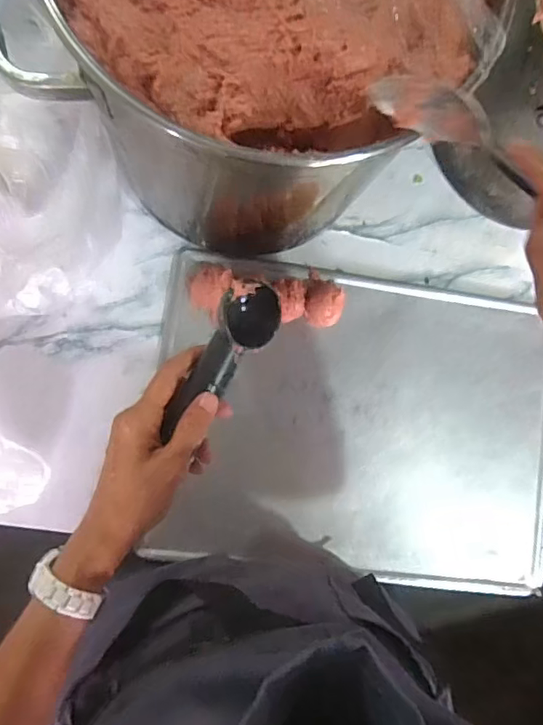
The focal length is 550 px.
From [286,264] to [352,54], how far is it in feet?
1.00

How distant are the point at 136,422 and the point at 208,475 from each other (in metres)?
0.24

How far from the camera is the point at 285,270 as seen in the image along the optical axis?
616 millimetres

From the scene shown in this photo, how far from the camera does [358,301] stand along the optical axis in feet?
2.02

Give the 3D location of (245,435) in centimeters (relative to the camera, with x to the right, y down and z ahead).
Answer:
(-2.8, 7.9, 60.3)

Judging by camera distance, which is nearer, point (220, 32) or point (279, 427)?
point (220, 32)

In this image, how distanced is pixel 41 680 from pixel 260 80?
37.7 cm

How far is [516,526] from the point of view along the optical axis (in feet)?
2.09

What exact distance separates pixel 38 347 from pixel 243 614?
0.37 meters

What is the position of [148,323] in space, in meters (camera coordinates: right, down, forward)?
(-0.133, -0.042, 0.604)

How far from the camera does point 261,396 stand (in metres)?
0.60

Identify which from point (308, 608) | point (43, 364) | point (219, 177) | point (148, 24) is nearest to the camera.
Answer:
point (148, 24)

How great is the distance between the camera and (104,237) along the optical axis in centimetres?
54.4

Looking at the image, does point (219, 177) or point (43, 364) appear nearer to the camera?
point (219, 177)

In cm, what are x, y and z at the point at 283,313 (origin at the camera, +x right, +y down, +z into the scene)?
(1.3, -5.2, 59.4)

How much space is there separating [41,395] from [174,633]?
0.30 m

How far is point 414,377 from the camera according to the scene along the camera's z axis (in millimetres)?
629

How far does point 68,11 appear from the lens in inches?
12.76

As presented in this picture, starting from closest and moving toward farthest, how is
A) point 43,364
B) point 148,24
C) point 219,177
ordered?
1. point 148,24
2. point 219,177
3. point 43,364

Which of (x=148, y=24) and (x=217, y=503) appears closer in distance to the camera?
(x=148, y=24)

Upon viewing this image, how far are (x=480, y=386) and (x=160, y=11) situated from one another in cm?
49.5

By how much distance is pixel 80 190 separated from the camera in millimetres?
497

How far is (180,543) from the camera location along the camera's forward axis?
590 millimetres
